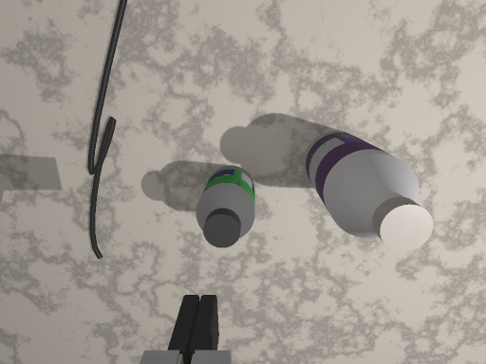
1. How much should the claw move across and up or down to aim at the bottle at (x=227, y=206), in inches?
right by 0.2; up by 0.2
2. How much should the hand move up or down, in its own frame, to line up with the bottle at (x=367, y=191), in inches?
up by 1.5
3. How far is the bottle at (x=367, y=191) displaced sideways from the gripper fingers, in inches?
right by 3.9
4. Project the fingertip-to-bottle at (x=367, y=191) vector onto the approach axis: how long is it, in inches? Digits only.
2.9
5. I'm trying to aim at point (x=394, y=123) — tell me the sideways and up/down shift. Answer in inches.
right by 6.9; up by 2.4
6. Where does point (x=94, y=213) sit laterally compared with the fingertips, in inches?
left by 6.3
